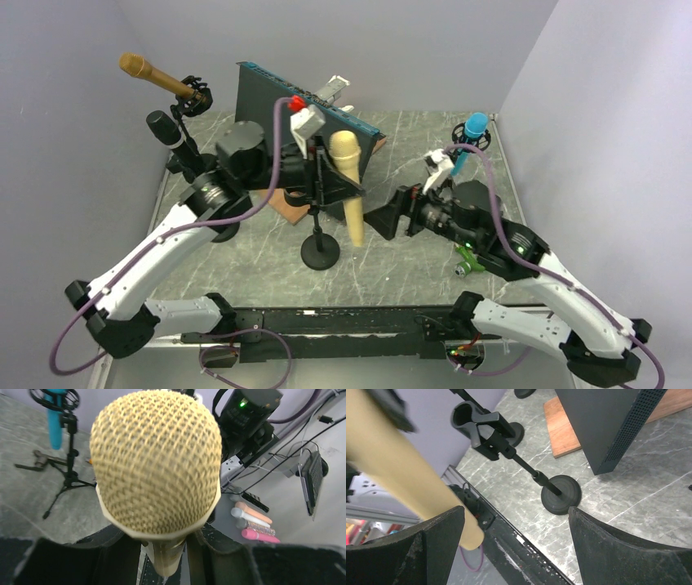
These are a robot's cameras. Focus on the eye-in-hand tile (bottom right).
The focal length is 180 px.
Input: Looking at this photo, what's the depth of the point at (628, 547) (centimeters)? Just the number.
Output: 6.2
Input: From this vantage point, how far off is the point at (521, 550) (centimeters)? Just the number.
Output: 48.9
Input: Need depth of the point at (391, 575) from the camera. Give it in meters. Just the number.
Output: 0.067
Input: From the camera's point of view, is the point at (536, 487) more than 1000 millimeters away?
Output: no
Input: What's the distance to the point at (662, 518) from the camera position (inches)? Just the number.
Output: 13.8
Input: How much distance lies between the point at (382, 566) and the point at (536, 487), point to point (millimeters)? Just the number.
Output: 478
